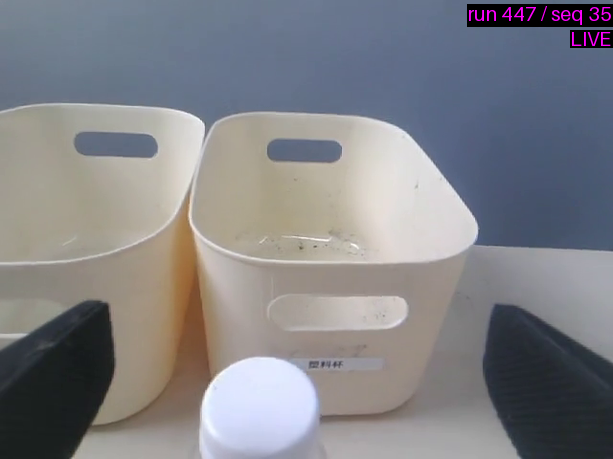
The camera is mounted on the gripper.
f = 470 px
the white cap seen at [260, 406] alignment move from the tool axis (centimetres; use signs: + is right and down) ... -1, 4
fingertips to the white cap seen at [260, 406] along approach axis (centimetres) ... 2
